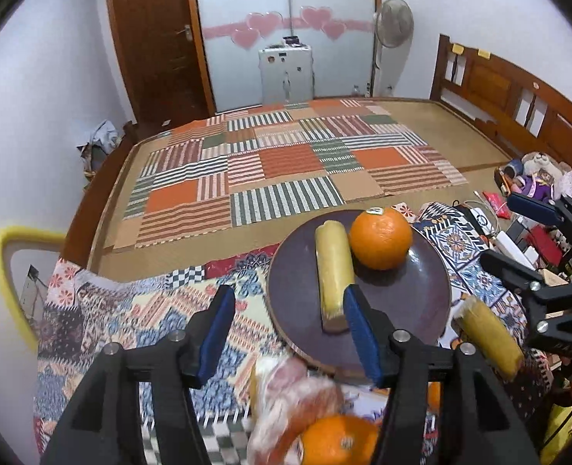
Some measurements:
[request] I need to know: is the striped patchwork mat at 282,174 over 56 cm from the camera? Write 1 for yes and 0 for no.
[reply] 1
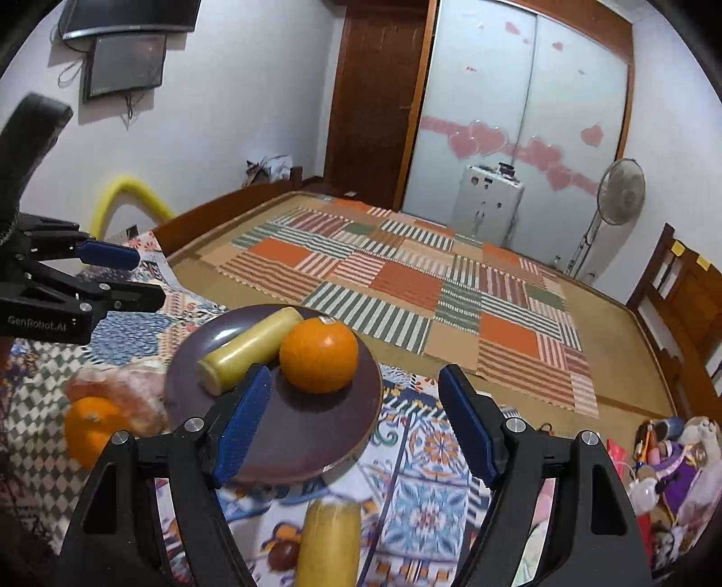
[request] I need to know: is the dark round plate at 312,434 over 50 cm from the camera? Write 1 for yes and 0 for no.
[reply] 0
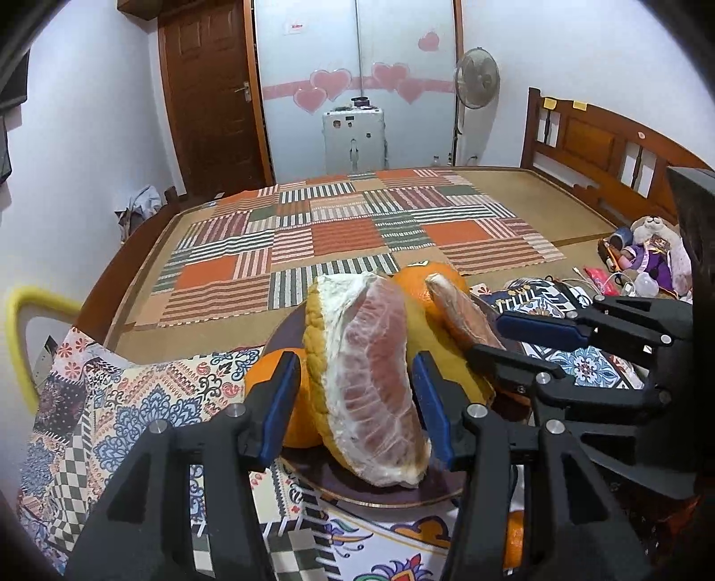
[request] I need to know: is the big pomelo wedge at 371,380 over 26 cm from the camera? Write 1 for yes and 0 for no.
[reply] 0
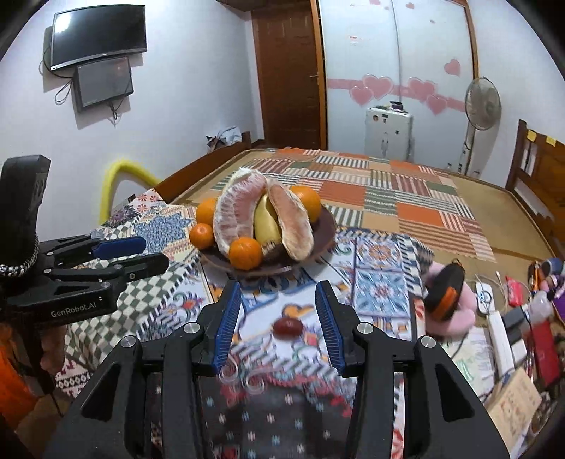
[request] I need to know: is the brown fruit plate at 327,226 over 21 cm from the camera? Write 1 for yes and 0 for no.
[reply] 1
